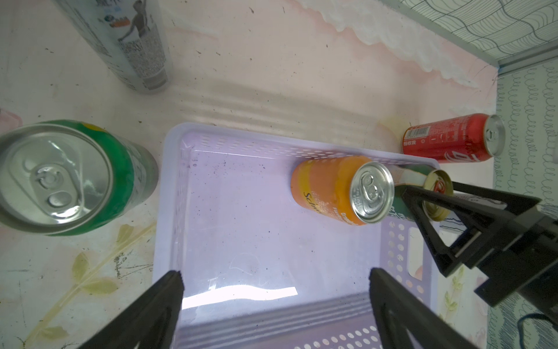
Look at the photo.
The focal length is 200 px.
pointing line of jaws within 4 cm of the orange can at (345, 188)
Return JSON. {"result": false}
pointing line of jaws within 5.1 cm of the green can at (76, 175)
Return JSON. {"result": false}
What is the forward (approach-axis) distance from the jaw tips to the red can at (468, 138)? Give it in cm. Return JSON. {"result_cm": 19.5}
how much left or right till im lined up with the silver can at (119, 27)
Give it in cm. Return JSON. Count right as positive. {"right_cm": -9.4}
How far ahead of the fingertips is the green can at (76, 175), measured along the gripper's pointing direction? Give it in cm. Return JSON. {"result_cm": 3.3}
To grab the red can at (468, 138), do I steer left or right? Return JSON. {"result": "right"}
